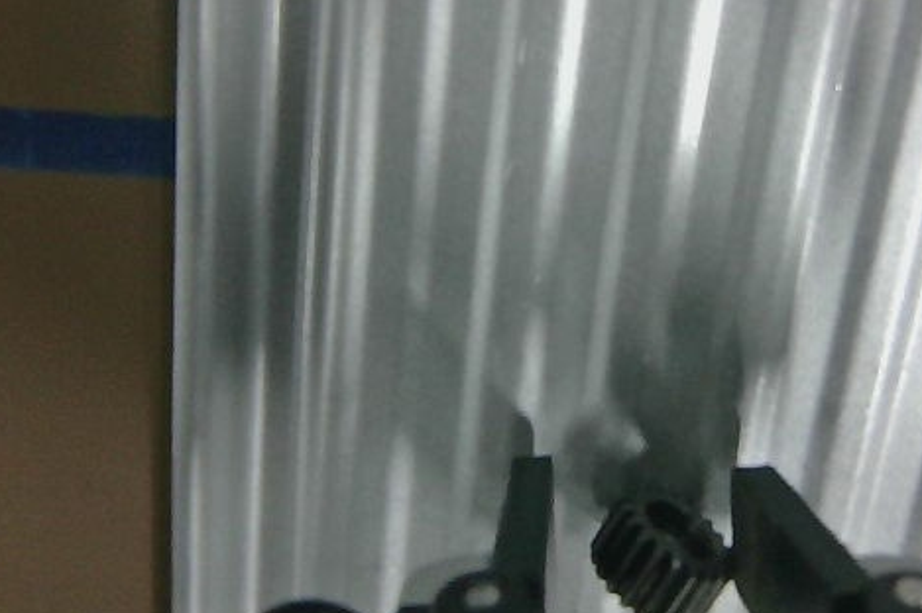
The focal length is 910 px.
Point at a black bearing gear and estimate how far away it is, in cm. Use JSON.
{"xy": [657, 558], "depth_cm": 14.2}
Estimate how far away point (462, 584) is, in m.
0.11
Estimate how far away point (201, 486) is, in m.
0.16
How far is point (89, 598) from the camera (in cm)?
16.7
